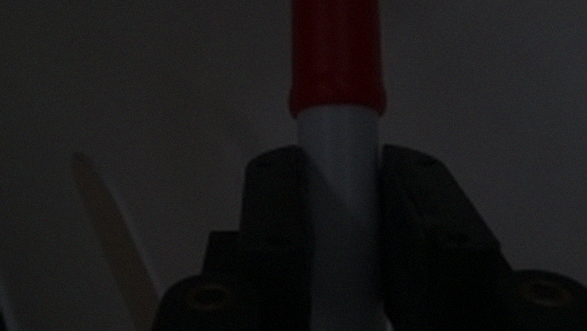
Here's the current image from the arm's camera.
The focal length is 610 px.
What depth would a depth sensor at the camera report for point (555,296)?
around 2.7 inches
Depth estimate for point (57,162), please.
around 5.8 inches
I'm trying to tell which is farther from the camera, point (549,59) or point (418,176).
point (549,59)
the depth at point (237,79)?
around 9.1 inches
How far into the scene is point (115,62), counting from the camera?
around 7.3 inches
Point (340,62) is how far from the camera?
around 3.7 inches
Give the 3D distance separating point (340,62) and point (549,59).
around 6.6 inches
